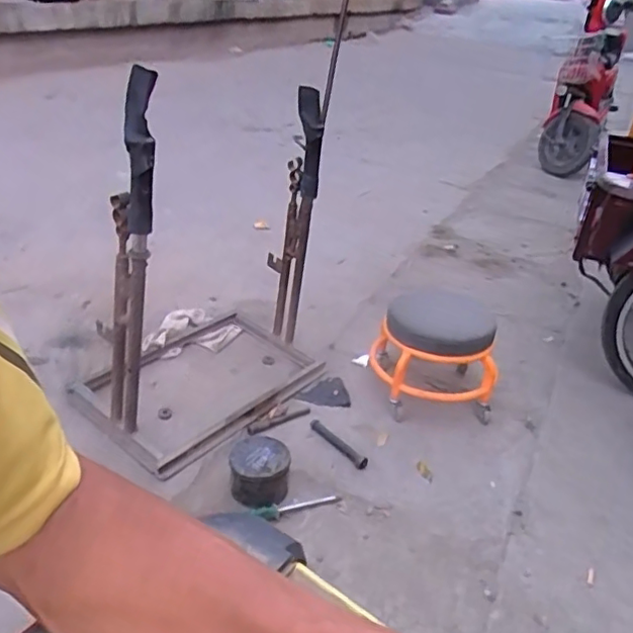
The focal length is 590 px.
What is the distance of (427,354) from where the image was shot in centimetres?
136.1

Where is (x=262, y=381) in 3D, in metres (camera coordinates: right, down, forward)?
(-0.136, 0.164, 1.499)

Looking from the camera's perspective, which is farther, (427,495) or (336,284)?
(336,284)

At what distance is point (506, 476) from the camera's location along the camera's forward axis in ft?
4.276

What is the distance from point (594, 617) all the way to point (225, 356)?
98.9cm

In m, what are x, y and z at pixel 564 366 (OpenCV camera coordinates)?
(0.695, 0.140, 1.664)

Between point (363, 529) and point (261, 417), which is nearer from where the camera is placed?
point (363, 529)

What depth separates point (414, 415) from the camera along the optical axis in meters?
1.452

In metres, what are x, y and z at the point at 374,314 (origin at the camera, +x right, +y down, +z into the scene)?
(0.178, -0.005, 1.823)

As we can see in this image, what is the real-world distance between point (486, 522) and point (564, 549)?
0.150 meters

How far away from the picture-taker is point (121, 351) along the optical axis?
118.3cm

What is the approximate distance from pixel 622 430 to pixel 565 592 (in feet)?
1.995

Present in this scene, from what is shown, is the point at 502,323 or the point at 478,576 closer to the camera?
the point at 478,576

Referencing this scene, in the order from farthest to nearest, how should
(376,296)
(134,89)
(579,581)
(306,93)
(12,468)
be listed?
(376,296) > (306,93) > (579,581) > (134,89) > (12,468)

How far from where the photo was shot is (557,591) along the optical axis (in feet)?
3.507

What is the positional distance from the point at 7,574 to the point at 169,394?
1.091 metres

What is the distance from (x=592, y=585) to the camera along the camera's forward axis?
42.83 inches

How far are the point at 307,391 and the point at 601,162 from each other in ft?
3.695

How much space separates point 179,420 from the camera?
1.349 m

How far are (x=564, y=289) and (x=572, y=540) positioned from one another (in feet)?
3.748

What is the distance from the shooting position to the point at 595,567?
3.700 feet

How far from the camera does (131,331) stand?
1150 millimetres

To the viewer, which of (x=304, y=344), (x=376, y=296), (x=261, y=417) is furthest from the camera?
(x=376, y=296)
